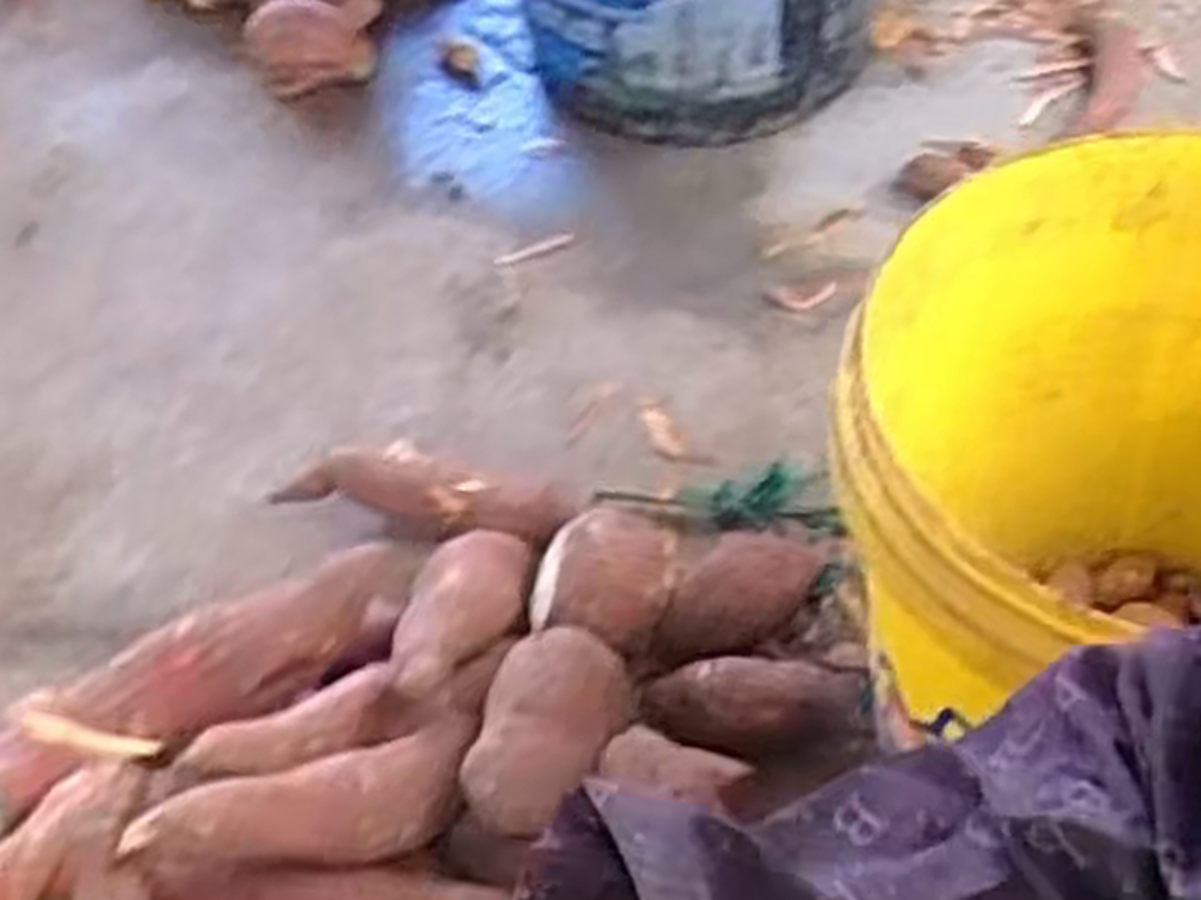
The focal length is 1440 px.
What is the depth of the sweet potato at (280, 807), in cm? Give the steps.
Edge pixels: (120, 845), (468, 748)
Physical size ≈ 17.4 cm
Size in the image = √((468 - 120)² + (845 - 748)²) = 361 px
Distance = focal length · physical size / size in the image = 1440 · 17.4 / 361 = 69.4 cm
